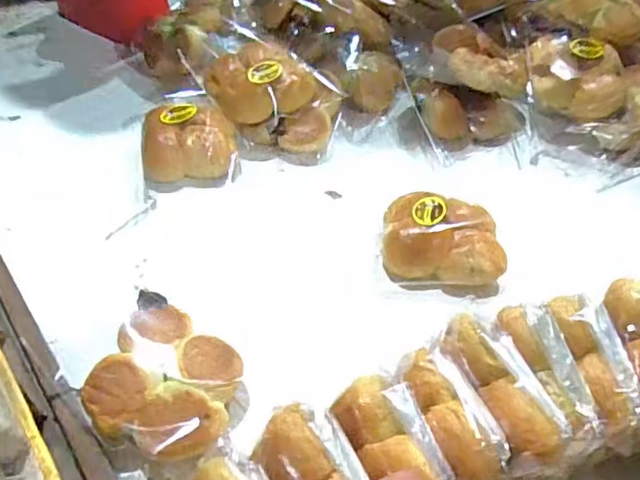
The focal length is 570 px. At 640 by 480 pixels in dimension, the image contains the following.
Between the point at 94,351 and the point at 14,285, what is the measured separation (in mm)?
117

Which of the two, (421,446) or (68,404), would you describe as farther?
(68,404)

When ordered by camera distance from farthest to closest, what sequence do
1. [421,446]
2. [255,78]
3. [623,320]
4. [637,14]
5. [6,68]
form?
[6,68] > [637,14] > [255,78] > [623,320] > [421,446]

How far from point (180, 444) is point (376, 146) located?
0.398m

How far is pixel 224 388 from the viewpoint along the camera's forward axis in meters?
0.420

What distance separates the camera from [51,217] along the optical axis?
1.914 ft

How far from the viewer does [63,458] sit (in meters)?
0.410

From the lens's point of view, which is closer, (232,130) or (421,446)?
(421,446)

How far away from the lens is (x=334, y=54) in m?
0.709

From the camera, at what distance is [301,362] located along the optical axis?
491 mm

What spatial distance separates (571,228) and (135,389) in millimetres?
464

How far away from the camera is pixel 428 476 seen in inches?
12.41

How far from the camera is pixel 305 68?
0.636 metres

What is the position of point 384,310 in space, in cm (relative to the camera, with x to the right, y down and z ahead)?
(5.9, 6.5, 52.2)

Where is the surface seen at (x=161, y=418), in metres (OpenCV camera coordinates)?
(-0.112, 0.127, 0.403)

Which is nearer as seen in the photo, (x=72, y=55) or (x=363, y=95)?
(x=363, y=95)

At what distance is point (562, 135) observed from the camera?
2.130 ft

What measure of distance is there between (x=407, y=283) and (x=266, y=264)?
0.451ft

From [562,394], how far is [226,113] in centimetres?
43.0

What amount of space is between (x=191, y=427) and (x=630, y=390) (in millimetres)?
293

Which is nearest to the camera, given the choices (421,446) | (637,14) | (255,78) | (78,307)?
(421,446)

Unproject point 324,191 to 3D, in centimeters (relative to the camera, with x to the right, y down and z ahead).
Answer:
(0.5, -5.3, 61.2)

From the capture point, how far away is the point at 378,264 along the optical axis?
0.552 meters
